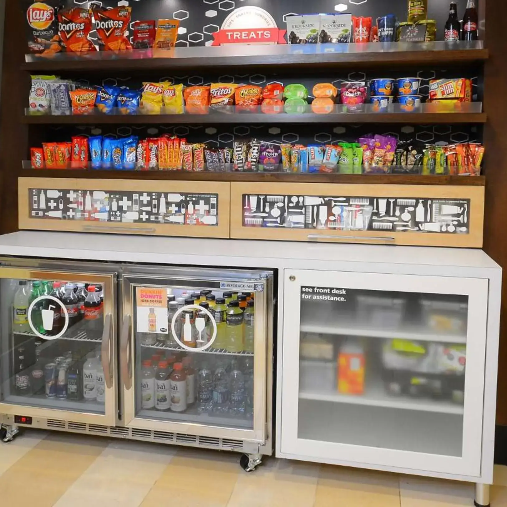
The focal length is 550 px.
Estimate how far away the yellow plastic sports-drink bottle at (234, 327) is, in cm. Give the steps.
Opposite edges: (234, 295), (235, 352)
Real size ≈ 24.3 cm
Apparent size = √((235 − 234)² + (352 − 295)²) = 57 px
Distance from the camera = focal length × real size ÷ apparent size = 550 × 24.3 ÷ 57 = 234.5 cm
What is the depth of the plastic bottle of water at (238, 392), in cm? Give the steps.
Opposite edges: (237, 364), (237, 416)
Real size ≈ 22.8 cm
Apparent size = 416 − 364 = 52 px
Distance from the camera = focal length × real size ÷ apparent size = 550 × 22.8 ÷ 52 = 241.2 cm
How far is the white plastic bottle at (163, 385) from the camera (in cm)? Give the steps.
Opposite edges: (163, 360), (162, 410)
Real size ≈ 22.0 cm
Apparent size = √((163 − 162)² + (410 − 360)²) = 50 px
Distance from the camera = focal length × real size ÷ apparent size = 550 × 22.0 ÷ 50 = 242.0 cm
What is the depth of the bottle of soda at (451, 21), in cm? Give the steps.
Opposite edges: (454, 2), (451, 41)
Real size ≈ 17.8 cm
Apparent size = √((454 − 451)² + (41 − 2)²) = 39 px
Distance from the camera = focal length × real size ÷ apparent size = 550 × 17.8 ÷ 39 = 251.0 cm
